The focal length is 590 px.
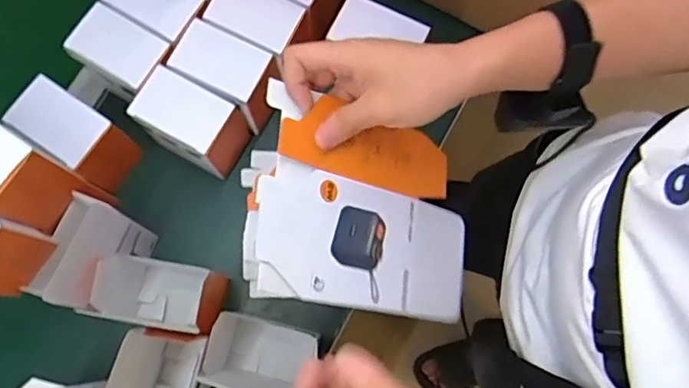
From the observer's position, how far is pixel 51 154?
0.616m

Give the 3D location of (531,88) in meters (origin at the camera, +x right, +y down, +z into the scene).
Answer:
(0.139, -0.079, 0.442)

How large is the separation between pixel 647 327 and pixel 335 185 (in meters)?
0.226

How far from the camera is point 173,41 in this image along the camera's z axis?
2.084 ft

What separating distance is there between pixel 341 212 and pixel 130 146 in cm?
36.0

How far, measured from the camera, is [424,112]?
428 mm

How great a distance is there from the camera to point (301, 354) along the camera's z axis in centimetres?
67.8

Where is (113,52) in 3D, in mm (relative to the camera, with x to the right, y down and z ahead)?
(-245, -150, 631)

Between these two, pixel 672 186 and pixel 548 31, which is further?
pixel 548 31

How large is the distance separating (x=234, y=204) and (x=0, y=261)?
0.294 m

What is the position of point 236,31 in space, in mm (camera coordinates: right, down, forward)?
(-117, -177, 644)

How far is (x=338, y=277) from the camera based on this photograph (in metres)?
0.445

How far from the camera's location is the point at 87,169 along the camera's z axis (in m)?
0.678

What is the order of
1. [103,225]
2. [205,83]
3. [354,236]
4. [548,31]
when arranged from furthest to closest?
[205,83] → [103,225] → [354,236] → [548,31]

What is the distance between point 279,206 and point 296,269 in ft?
0.152

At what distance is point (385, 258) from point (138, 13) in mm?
390

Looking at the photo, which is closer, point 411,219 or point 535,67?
point 535,67

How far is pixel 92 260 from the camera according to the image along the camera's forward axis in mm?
558

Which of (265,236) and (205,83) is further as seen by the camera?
(205,83)

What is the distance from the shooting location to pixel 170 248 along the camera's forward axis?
2.388ft

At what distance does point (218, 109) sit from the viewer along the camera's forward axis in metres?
0.624

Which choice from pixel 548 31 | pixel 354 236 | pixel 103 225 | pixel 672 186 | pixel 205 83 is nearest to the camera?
pixel 672 186

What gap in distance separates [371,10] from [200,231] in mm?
337
